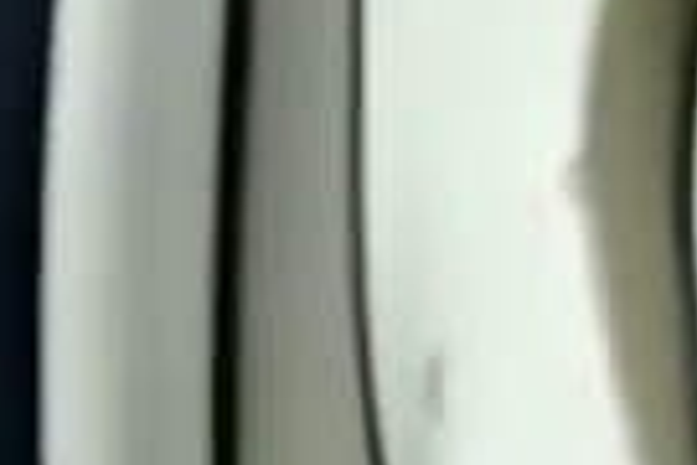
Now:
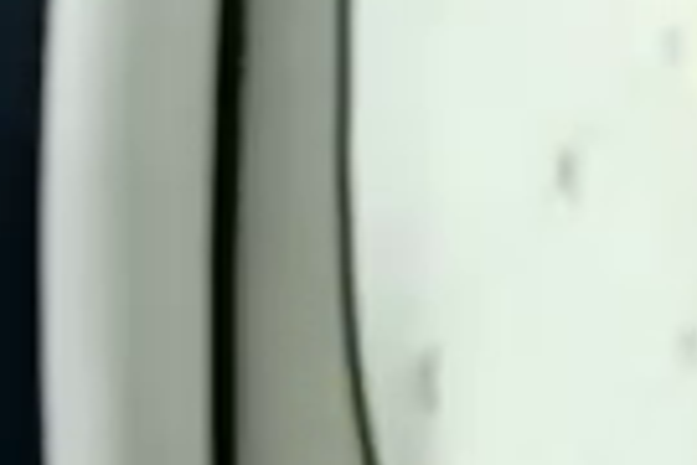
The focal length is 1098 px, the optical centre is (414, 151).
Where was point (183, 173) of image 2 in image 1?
[189, 184]
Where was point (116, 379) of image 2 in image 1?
[123, 387]
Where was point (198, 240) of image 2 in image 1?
[204, 250]
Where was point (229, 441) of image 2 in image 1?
[235, 449]
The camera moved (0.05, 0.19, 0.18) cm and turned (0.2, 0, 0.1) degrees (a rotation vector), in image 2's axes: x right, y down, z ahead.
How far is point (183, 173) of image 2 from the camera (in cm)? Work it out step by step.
Match in image 1: (189, 184)
Lens distortion: small
With the camera's turn undone = (189, 184) rotated by (-0.2, 0, -0.1) degrees = (189, 188)
Disparity in y = 188 - 173 = 15 px
Pixels from centre = 188 - 151 = 37 px
Depth = (focal length * move down - pixels from centre * move ahead) / disparity = (1098 * 0.19 - 37 * 0.18) / 15 = (208.62 - 6.66) / 15 = 201.96 / 15 = 13.5 cm
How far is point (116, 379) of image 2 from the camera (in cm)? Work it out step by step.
Match in image 1: (123, 387)
Lens distortion: too large to triangulate
Depth ≈ 13.4 cm
